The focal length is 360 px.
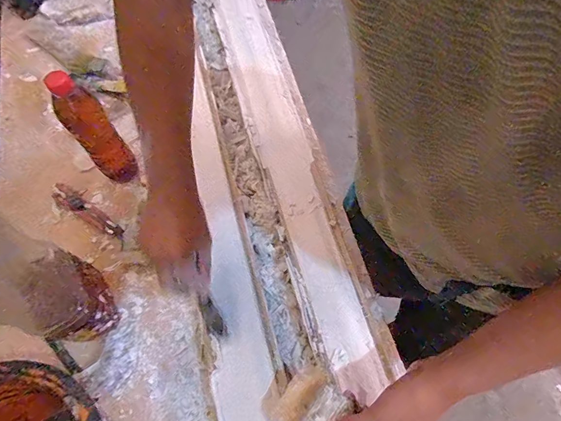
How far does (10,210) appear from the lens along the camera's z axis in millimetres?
644

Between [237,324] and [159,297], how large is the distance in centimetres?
15.8

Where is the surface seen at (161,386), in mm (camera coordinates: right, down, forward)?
(-178, 264, 535)

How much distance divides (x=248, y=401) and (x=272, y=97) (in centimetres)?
52.6

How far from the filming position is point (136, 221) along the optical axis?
2.088 ft

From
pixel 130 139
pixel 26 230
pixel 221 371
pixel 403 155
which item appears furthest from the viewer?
pixel 130 139

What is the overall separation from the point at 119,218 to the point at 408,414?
545 mm

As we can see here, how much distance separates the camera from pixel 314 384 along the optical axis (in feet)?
1.400

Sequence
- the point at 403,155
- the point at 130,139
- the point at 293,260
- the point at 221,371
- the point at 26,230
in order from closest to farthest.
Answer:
the point at 403,155
the point at 221,371
the point at 293,260
the point at 26,230
the point at 130,139

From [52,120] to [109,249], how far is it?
321 mm

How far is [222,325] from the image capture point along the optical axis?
0.511m

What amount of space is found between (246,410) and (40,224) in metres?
0.478

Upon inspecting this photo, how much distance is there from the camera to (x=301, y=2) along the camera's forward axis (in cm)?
218.3

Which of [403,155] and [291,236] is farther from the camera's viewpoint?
[291,236]

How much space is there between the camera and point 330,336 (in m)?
0.509

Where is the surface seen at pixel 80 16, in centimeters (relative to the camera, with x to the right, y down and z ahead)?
(-47.0, -45.5, 89.0)

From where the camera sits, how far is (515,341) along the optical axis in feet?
1.079

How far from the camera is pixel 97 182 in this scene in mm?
695

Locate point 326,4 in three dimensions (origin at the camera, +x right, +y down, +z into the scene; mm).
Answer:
(275, -1226, 2208)

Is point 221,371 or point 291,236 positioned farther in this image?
point 291,236

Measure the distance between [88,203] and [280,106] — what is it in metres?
0.398

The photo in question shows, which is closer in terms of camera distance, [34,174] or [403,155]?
[403,155]

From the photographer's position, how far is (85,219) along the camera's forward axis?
25.67 inches
